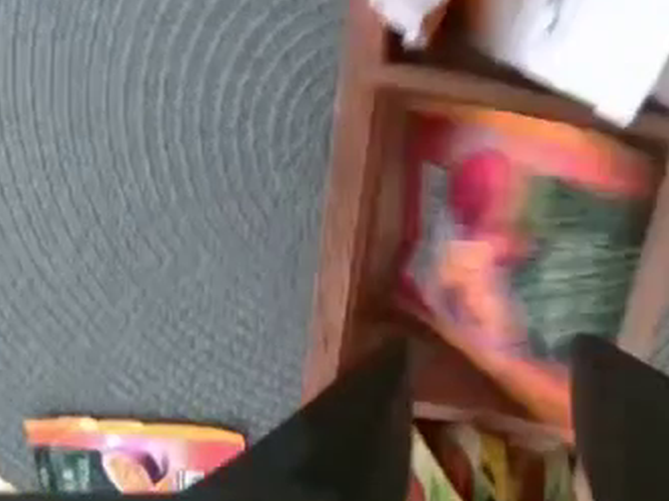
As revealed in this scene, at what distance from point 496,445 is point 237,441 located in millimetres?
103

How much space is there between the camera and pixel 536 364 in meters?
0.154

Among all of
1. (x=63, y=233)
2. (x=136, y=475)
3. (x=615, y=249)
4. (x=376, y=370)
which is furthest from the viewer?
(x=136, y=475)

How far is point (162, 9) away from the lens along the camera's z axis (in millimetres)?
188

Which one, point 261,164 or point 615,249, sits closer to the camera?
point 615,249

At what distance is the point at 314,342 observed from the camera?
0.519 ft

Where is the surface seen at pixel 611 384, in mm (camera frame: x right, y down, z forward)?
(36, 17, 80)

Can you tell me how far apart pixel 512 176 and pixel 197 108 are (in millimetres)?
97

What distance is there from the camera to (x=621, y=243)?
0.449 ft

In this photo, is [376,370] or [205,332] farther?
[205,332]

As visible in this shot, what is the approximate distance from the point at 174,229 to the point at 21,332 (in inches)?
2.72

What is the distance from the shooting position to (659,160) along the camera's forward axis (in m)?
0.129

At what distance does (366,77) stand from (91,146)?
0.349ft

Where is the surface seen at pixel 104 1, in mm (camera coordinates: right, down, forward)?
(-62, -69, 191)

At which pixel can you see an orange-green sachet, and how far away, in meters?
(522, 259), 0.149 meters

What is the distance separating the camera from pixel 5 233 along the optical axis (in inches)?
8.78

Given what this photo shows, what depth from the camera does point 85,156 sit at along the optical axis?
0.208 m

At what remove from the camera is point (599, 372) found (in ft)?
0.276
